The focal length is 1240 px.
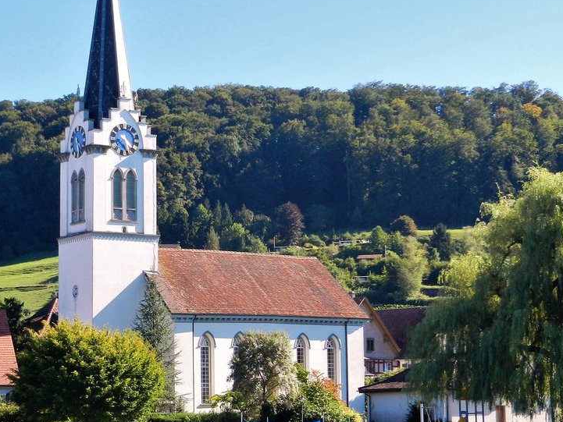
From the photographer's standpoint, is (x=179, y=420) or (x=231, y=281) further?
(x=231, y=281)

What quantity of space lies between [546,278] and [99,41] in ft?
102

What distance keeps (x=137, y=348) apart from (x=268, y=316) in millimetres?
14554

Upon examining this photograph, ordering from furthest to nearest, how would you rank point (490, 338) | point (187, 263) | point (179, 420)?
point (187, 263), point (179, 420), point (490, 338)

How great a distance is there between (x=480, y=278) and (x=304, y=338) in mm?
22102

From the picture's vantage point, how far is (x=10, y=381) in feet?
186

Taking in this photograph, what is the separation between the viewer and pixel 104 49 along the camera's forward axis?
220 ft

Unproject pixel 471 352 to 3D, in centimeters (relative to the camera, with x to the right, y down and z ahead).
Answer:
(715, 533, 4698)

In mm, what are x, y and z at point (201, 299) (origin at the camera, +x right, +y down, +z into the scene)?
(-4175, 4625, 65040)

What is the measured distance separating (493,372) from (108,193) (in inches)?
1036

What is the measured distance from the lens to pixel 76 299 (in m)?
64.2

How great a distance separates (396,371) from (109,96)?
22167mm

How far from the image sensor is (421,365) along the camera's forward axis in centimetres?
4802

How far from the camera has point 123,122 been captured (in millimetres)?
66218

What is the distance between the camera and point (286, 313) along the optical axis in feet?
222

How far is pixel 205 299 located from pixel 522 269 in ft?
76.4

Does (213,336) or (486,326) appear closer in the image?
(486,326)

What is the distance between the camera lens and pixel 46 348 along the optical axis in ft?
169

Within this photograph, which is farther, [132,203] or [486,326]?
[132,203]

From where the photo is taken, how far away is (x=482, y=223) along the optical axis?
170 feet

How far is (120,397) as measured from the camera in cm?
5158

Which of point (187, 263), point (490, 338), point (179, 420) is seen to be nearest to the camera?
point (490, 338)

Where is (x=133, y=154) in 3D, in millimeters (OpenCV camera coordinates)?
(-7912, -2998, 66202)
